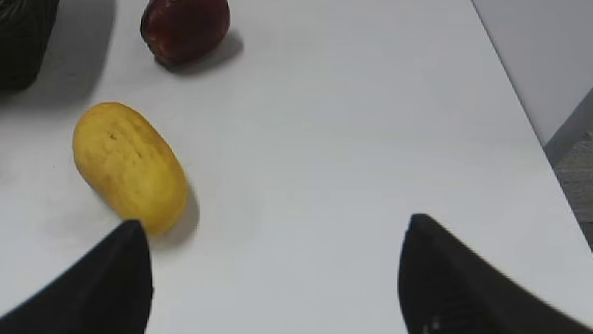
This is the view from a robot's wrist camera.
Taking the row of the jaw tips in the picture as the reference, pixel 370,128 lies above it.
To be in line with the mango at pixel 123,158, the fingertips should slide 10 centimeters left.
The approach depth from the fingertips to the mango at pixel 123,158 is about 21 centimeters.
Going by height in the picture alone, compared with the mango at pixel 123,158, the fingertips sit lower.
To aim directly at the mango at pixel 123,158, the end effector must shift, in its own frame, down.
